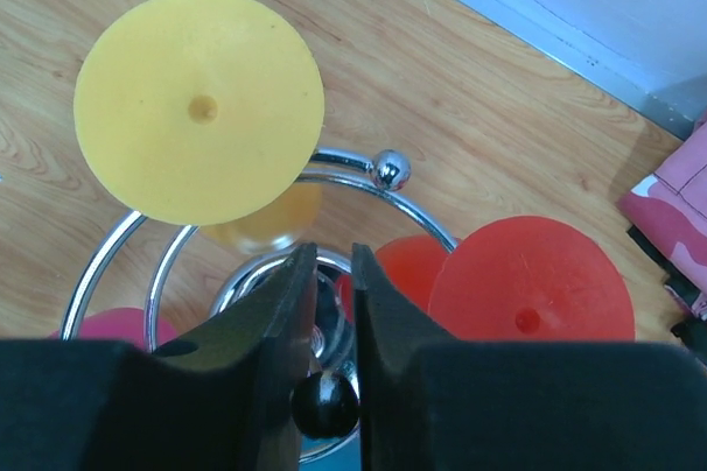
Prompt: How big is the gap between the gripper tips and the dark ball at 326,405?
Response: 0.059 m

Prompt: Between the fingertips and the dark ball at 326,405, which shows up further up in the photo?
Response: the fingertips

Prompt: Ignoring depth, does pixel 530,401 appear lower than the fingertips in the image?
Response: yes

